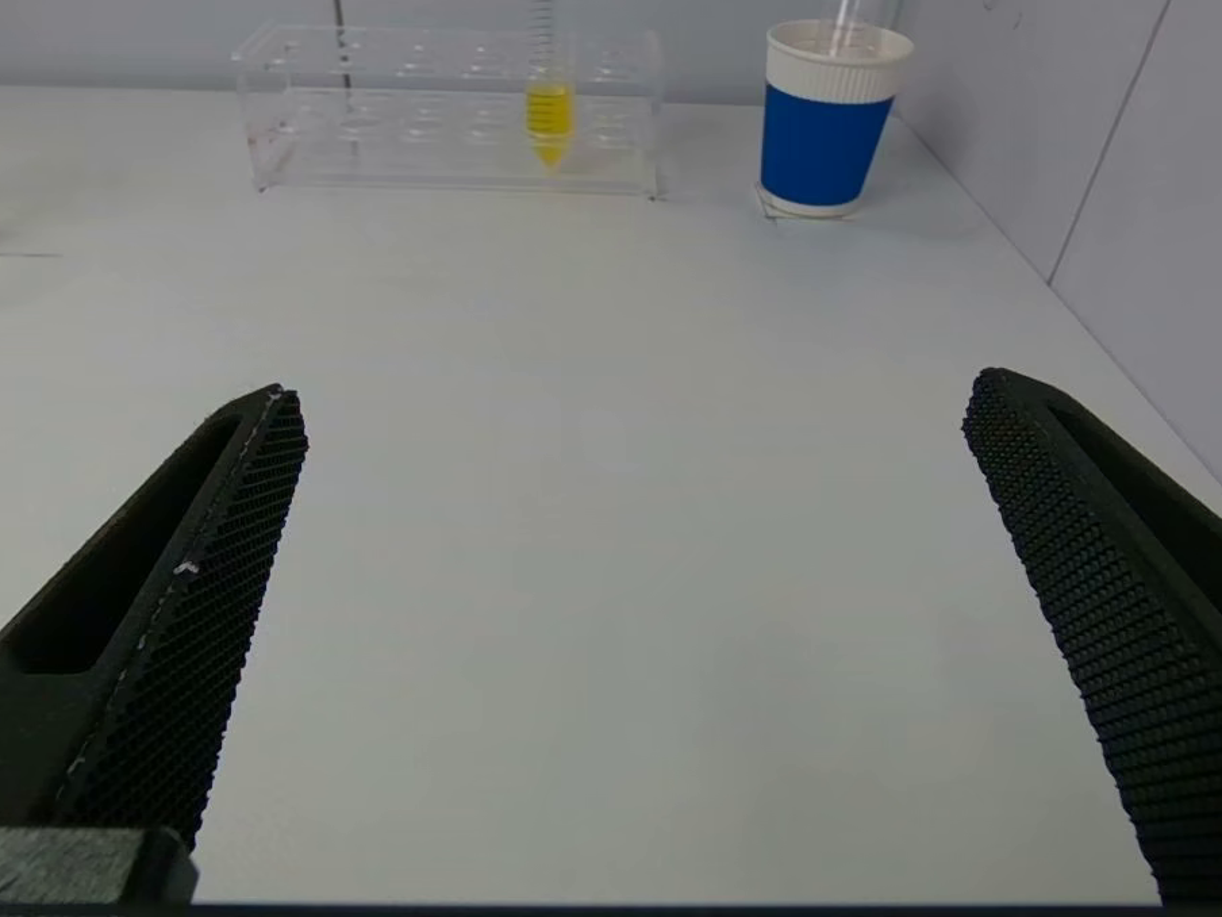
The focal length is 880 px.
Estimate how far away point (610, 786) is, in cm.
22.6
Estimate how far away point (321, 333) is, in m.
0.39
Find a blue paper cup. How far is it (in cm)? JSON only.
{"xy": [827, 93], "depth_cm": 45.3}
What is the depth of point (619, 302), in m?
0.42
